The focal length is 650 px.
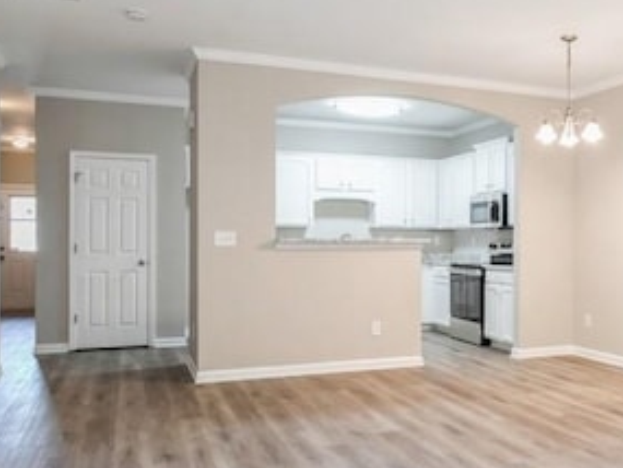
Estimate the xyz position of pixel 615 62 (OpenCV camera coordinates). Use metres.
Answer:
(2.57, -1.46, 5.20)

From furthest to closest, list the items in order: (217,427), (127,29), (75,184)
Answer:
1. (75,184)
2. (127,29)
3. (217,427)

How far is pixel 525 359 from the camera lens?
19.7 feet

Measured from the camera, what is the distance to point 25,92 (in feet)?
24.7

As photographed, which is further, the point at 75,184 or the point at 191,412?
the point at 75,184

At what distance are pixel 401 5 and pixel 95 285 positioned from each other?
469 centimetres

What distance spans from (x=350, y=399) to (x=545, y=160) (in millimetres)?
3124

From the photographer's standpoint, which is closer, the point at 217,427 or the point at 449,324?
the point at 217,427

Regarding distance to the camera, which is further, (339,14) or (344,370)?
(344,370)

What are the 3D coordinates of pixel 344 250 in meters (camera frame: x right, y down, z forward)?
(0.32, 0.15, 5.78)

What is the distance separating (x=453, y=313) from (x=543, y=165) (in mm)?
2287

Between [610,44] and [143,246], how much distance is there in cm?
516

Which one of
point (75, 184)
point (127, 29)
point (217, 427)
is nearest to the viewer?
point (217, 427)

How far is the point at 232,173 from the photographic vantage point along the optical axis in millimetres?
5512

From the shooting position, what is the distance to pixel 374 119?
326 inches

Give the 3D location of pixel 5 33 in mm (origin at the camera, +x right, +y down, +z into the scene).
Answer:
(-2203, -1479, 5332)

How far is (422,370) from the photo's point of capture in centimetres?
569

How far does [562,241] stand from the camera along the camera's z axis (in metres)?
6.20

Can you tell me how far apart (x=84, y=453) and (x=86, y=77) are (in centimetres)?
401

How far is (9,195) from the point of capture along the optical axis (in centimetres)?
1174

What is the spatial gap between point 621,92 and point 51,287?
5.99 metres

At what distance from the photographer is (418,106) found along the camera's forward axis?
7.34 metres

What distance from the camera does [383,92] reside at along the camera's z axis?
19.1 ft
